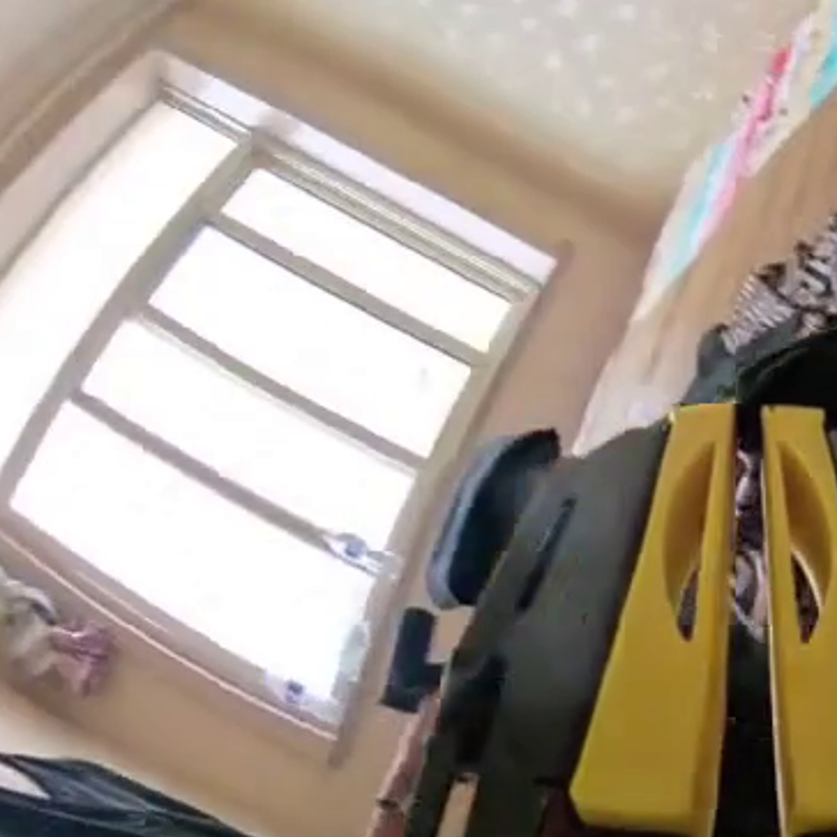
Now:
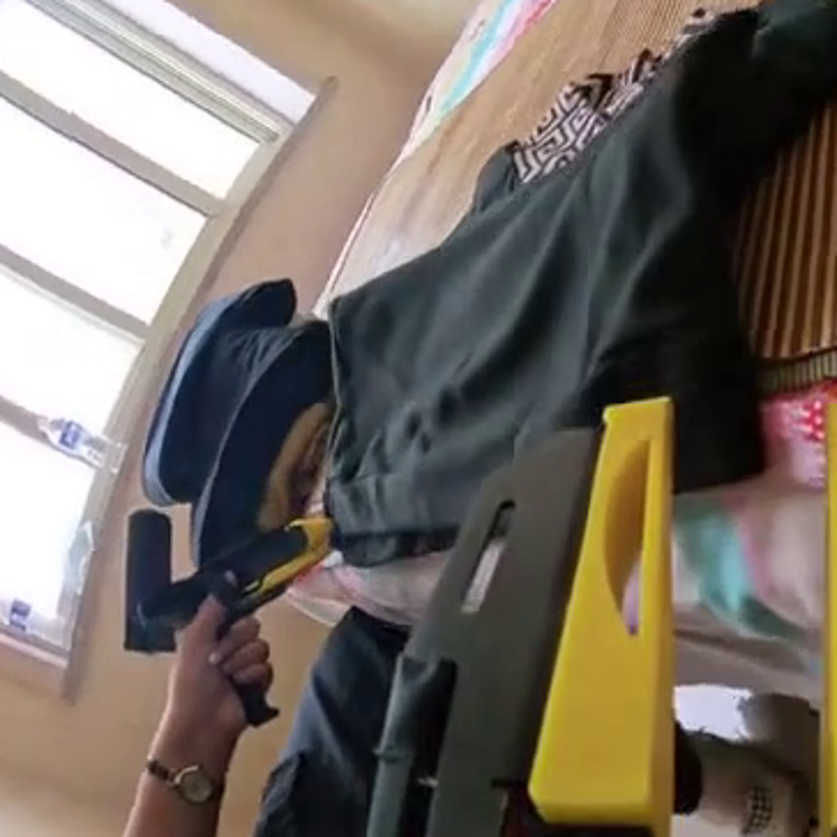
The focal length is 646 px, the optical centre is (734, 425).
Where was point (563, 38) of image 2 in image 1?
[760, 214]
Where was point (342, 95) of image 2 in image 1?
[578, 259]
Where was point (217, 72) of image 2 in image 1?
[466, 243]
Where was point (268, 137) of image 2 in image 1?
[519, 297]
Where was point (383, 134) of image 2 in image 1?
[618, 293]
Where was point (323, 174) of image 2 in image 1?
[571, 327]
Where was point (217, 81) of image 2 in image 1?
[467, 251]
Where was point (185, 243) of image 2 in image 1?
[452, 389]
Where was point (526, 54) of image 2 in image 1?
[735, 226]
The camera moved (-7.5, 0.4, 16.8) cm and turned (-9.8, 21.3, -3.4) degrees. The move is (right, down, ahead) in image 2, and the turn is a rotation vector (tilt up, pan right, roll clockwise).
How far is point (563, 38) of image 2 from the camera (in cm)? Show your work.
In image 1: (760, 214)
Lens distortion: too large to triangulate
Depth by eye: about 86.5 cm
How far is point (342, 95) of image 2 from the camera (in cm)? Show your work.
In image 1: (578, 259)
Lens distortion: too large to triangulate
Depth by eye: about 194.4 cm
